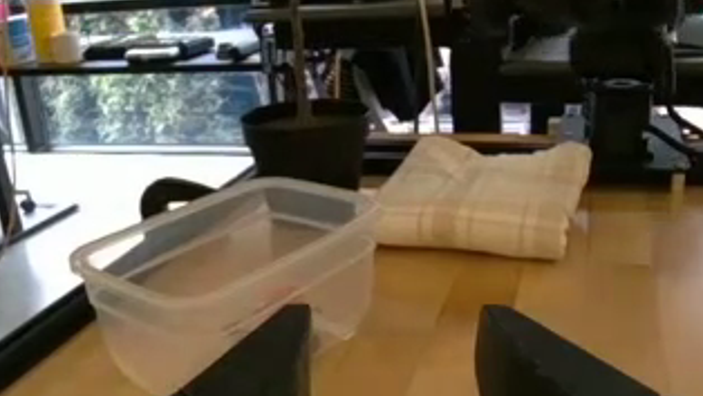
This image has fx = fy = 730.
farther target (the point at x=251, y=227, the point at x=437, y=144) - The point at x=437, y=144
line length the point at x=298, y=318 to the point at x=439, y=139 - 64 cm
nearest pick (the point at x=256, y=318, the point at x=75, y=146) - The point at x=256, y=318
